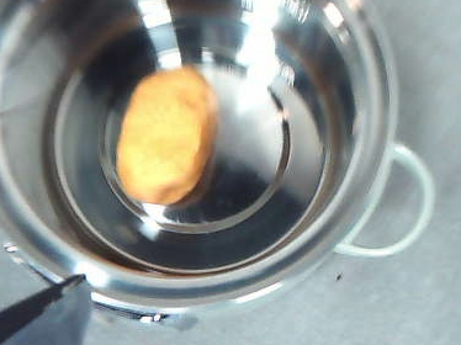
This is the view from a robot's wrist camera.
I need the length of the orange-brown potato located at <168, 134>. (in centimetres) close to 8.6 centimetres
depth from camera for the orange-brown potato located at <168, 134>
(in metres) Approximately 0.328 metres.
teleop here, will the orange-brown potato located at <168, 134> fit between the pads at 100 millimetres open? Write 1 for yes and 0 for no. 1
